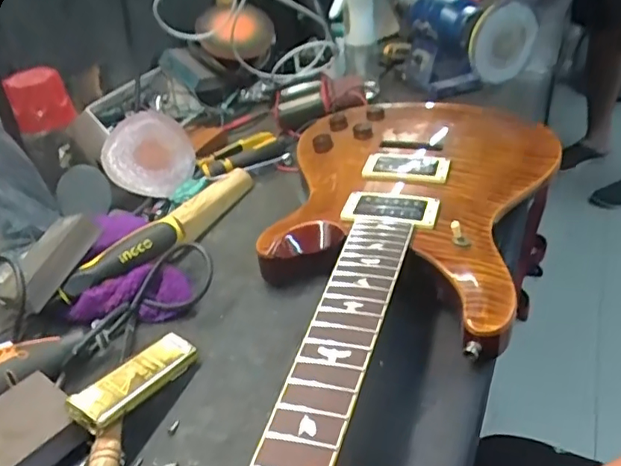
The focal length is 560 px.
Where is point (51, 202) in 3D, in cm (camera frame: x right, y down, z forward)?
(-31.4, -3.7, 69.6)

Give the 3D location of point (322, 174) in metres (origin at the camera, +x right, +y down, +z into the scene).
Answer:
(0.015, -0.067, 0.645)

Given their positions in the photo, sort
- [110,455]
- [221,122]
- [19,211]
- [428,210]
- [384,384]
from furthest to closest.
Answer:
[221,122] → [19,211] → [428,210] → [384,384] → [110,455]

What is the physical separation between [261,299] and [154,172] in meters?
0.237

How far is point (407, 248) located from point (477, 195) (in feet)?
0.386

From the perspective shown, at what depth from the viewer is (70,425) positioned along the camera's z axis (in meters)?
0.418

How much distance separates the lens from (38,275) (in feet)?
1.834

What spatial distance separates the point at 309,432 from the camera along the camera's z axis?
1.162ft

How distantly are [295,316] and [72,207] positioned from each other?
1.162 feet

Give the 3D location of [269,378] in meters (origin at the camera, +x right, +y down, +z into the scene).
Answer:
(-0.035, 0.124, 0.480)

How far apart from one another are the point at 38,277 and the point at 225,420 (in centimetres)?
25.0

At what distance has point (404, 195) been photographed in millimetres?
563

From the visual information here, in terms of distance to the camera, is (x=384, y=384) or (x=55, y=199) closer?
(x=384, y=384)

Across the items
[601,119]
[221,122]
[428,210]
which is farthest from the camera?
[601,119]

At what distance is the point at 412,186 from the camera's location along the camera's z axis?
580mm

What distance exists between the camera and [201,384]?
479mm

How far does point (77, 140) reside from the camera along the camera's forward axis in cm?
73.9

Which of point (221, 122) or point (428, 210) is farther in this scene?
point (221, 122)

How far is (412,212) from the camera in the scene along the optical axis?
21.62 inches

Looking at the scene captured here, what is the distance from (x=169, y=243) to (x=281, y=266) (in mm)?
113

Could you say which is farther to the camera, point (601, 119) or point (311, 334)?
point (601, 119)

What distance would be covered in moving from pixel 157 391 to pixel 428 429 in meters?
0.219

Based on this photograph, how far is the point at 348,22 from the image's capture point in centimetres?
92.3
